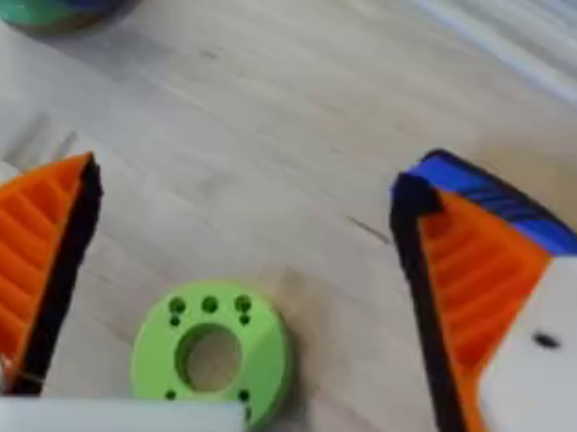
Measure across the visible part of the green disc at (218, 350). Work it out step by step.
Actual span ≈ 8.7 cm
Endpoints: (141, 326), (288, 372)
Span in the image = √((288 − 141)² + (372 − 326)²) = 154 px
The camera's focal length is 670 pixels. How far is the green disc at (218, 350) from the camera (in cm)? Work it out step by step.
Depth = focal length × actual span ÷ span in the image = 670 × 8.7 ÷ 154 = 37.9 cm
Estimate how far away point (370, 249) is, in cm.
39.2
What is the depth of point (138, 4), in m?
0.524
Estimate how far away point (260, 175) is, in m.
0.431
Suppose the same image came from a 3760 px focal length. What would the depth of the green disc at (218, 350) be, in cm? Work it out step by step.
Depth = focal length × actual span ÷ span in the image = 3760 × 8.7 ÷ 154 = 212.4 cm
